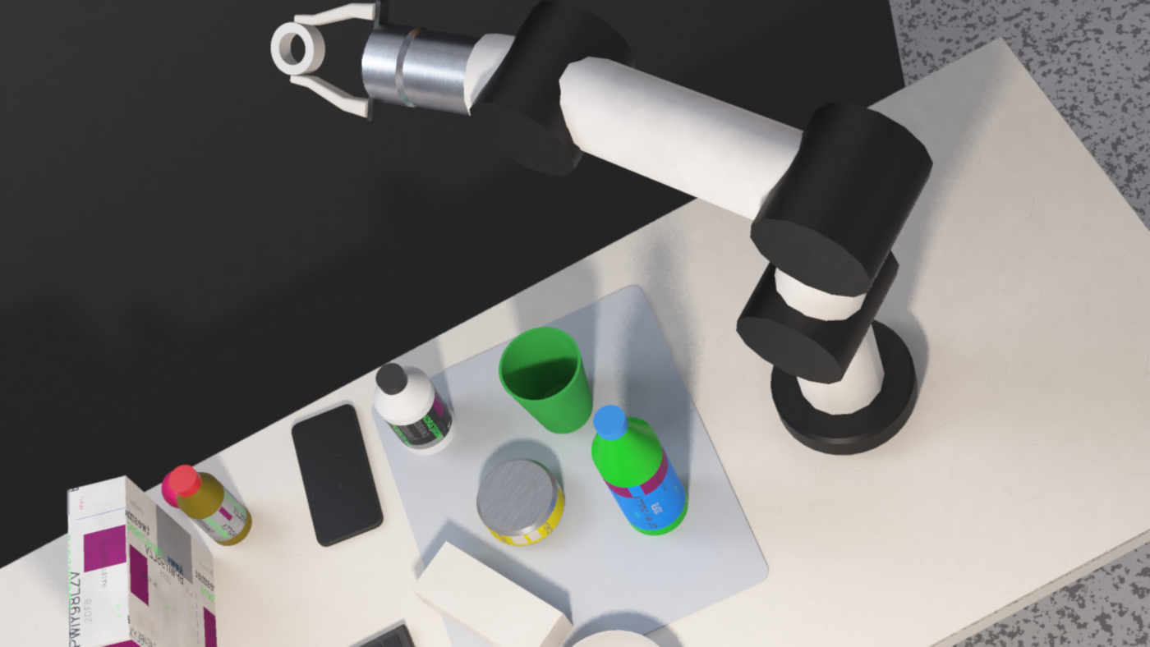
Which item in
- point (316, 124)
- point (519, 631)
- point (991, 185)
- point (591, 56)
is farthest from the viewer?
point (316, 124)

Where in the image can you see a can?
[520, 502]

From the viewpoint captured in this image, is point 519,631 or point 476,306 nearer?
point 519,631

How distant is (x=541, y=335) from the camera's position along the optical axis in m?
2.002

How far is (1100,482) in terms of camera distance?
188.0 centimetres

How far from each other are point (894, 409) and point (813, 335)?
0.702 ft

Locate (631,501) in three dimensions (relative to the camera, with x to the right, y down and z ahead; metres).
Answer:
(0.054, 0.170, 1.894)

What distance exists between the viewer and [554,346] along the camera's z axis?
2015mm

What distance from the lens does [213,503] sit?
201.5 centimetres

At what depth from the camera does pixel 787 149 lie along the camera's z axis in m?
1.622

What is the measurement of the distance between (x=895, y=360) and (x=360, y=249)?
85.7cm

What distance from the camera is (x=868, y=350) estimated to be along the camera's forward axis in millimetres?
1869

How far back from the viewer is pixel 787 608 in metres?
1.899

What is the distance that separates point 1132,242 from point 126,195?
1126 millimetres

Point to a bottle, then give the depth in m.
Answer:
(210, 505), 2.014 m

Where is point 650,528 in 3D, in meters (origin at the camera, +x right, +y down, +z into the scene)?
(0.075, 0.202, 1.950)

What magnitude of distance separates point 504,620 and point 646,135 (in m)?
0.518

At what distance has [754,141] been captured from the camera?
163.9 cm

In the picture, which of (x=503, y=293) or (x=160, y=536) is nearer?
(x=160, y=536)
